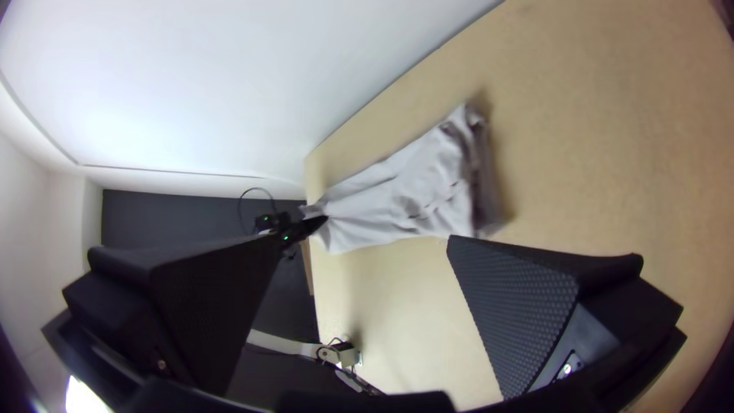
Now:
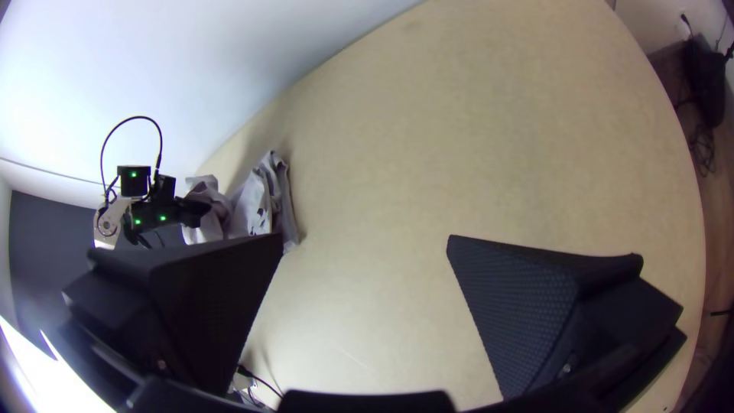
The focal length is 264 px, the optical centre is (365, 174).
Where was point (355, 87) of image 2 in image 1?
[479, 72]
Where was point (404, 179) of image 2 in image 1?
[538, 173]
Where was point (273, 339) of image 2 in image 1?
[389, 321]
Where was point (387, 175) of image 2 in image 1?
[521, 168]
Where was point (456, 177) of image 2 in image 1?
[588, 176]
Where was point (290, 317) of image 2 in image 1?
[411, 301]
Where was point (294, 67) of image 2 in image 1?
[407, 50]
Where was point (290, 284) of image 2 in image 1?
[415, 271]
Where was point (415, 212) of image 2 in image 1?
[548, 208]
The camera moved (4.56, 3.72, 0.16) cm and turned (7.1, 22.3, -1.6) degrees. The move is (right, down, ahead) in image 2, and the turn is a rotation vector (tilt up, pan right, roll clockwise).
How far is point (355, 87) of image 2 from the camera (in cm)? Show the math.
In image 1: (479, 72)
Lens distortion: too large to triangulate
Estimated depth ≈ 42.3 cm
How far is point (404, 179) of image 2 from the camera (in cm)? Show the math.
In image 1: (538, 173)
Lens distortion: too large to triangulate
Estimated depth ≈ 34.4 cm
